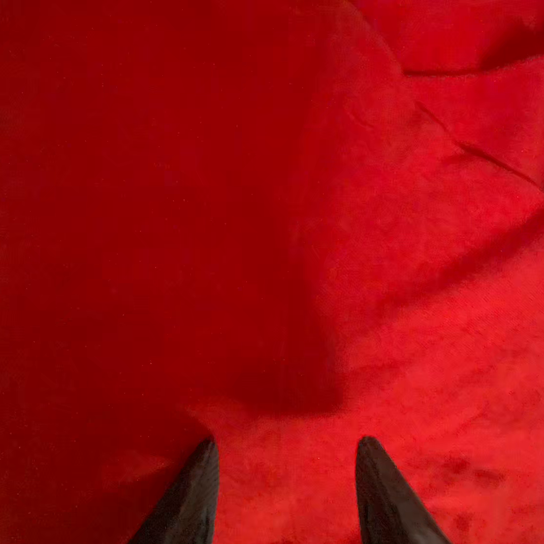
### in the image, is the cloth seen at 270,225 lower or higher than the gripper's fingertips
higher

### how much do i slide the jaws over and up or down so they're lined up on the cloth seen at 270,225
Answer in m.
0.004 left, then 0.060 up

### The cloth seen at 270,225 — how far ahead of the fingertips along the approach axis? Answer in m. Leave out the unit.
0.024

